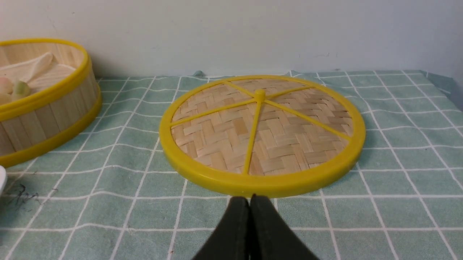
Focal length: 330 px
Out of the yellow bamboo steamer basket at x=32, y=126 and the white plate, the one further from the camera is the yellow bamboo steamer basket.
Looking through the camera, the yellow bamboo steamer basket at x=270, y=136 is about 353 millimetres away.
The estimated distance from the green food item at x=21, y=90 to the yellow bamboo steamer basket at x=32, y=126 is 119 millimetres.
